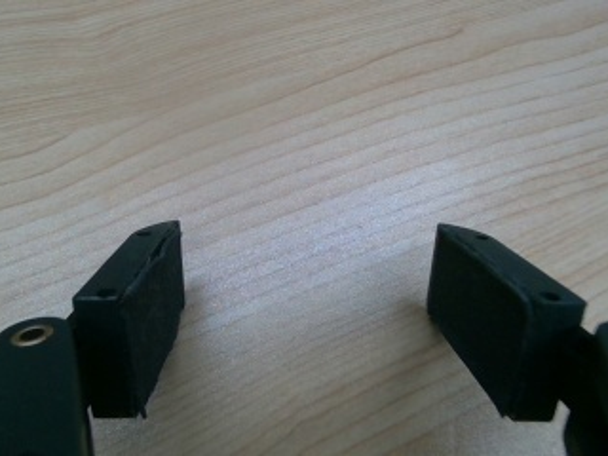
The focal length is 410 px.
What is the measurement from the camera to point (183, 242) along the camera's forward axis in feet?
0.36

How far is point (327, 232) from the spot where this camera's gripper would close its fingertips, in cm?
0.9

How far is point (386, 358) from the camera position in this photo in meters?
0.10

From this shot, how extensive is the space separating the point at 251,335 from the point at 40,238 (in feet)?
0.21

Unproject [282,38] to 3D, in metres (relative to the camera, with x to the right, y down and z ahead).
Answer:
(-0.009, -0.074, 0.160)

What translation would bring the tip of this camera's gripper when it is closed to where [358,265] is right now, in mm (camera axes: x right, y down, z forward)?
(14, 4, 1)

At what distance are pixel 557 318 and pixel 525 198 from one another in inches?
2.89

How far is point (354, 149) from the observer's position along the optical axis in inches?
5.29

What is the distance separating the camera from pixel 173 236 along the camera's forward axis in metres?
0.08

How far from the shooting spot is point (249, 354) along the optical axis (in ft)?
0.32

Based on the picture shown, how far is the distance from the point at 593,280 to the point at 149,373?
0.383 ft

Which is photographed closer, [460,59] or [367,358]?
[367,358]

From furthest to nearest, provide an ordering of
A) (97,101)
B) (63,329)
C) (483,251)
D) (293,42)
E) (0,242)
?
1. (293,42)
2. (97,101)
3. (0,242)
4. (483,251)
5. (63,329)

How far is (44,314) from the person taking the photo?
9.7 centimetres

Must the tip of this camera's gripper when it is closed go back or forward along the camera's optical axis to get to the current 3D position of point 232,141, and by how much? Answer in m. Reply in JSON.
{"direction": "forward", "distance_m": 0.018}

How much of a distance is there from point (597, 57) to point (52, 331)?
205 millimetres

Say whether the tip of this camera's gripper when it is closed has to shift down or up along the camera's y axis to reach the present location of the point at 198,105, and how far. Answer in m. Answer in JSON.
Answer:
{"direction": "up", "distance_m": 0.048}

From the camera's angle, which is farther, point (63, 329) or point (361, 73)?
point (361, 73)

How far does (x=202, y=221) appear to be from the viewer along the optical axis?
0.12 meters

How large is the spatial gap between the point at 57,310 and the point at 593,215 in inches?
6.03

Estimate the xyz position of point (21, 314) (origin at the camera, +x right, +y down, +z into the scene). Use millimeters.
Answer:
(-70, 22, 96)

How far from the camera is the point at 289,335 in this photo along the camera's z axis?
10.2 centimetres

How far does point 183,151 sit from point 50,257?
50 mm

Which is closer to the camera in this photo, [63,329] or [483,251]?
[63,329]

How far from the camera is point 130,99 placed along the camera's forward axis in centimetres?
13.6

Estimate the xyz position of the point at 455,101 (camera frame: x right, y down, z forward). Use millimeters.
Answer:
(53, -45, 150)

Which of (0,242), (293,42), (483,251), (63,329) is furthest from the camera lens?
(293,42)
